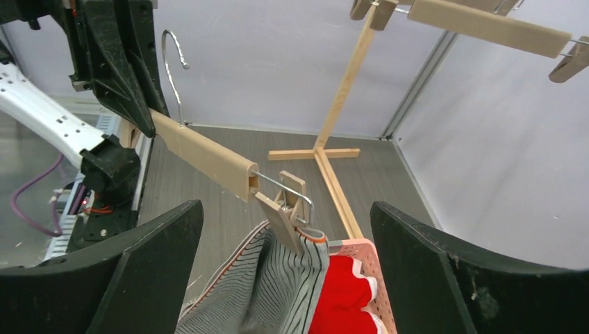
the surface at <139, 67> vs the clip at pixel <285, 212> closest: the clip at pixel <285, 212>
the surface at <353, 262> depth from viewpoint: 23.8 inches
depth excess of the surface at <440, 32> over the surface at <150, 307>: 26.9 inches
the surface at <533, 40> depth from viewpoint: 14.1 inches
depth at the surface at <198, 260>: 22.6 inches
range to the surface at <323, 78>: 32.7 inches
